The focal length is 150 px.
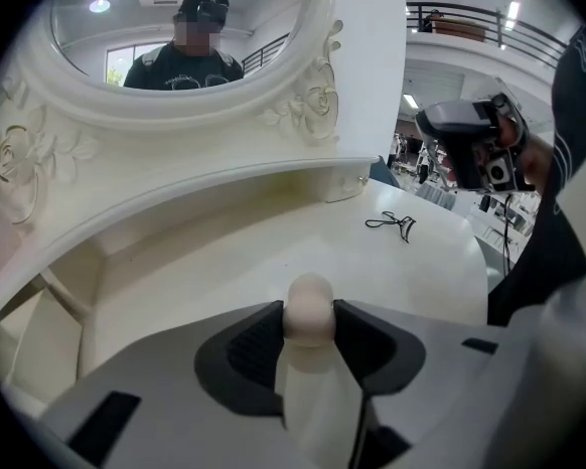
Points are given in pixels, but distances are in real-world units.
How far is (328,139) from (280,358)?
41.9 centimetres

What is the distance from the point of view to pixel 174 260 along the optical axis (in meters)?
0.161

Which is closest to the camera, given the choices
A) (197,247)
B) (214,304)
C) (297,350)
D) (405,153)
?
(297,350)

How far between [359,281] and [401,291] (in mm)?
47

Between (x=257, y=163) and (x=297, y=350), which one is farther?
(x=257, y=163)

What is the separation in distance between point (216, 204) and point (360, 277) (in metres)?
0.242

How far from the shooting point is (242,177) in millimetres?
143

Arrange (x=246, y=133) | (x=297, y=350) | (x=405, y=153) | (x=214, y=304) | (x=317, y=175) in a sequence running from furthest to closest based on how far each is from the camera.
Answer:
(x=405, y=153) → (x=317, y=175) → (x=246, y=133) → (x=214, y=304) → (x=297, y=350)

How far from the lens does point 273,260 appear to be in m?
0.170

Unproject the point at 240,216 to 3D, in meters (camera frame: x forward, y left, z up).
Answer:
(0.237, 0.085, 0.028)

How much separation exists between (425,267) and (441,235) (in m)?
0.130

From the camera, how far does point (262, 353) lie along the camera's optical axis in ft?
0.231

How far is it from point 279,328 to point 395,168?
4874 mm

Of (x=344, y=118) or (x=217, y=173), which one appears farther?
(x=344, y=118)

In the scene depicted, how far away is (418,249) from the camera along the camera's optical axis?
0.184m

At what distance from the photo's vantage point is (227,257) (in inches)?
6.73

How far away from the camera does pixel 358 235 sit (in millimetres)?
210

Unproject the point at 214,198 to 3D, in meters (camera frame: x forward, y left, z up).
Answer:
(0.236, 0.130, 0.058)

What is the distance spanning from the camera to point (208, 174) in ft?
0.408

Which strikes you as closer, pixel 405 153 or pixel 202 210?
pixel 202 210

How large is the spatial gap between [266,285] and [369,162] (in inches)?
11.47

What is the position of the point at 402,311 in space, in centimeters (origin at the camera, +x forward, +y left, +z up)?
(11.6, -10.2, -7.5)

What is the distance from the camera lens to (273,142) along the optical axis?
0.260m
